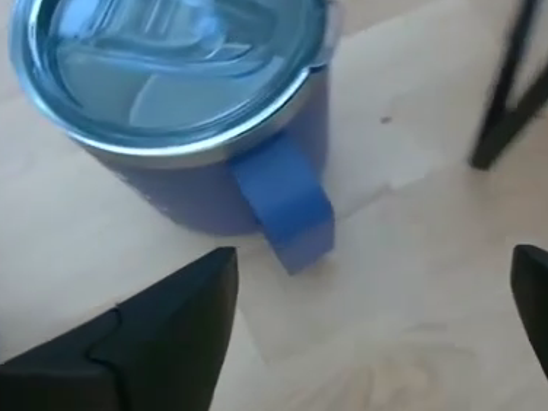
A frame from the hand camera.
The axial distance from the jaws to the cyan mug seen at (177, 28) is 62 mm.
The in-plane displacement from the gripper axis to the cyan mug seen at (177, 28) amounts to 61 mm to the left and 52 mm up.
